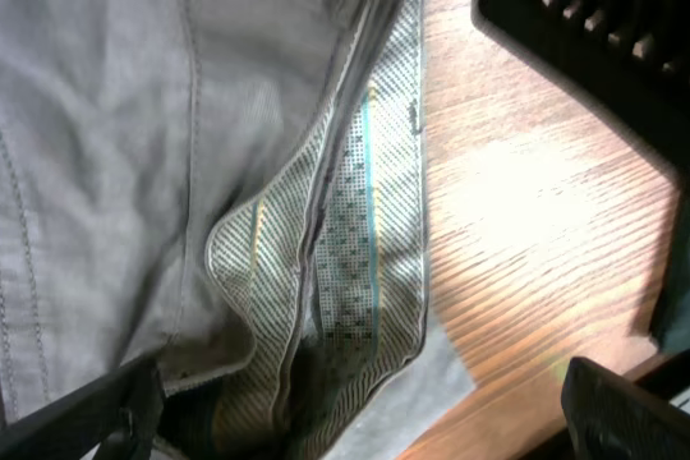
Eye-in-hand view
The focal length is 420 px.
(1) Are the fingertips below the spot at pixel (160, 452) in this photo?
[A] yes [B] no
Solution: [B] no
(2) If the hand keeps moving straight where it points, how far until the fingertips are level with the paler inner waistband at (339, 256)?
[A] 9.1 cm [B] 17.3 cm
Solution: [A] 9.1 cm
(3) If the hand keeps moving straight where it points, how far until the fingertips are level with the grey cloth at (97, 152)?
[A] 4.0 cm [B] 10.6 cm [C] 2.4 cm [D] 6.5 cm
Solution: [D] 6.5 cm
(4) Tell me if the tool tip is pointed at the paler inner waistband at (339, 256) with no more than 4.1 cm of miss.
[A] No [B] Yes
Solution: [B] Yes
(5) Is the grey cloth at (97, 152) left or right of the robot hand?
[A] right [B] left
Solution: [B] left
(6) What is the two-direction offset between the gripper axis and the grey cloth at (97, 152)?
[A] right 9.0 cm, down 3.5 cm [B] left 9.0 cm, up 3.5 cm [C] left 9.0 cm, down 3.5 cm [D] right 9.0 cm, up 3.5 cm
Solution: [B] left 9.0 cm, up 3.5 cm
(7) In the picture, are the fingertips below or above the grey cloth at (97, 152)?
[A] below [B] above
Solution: [A] below
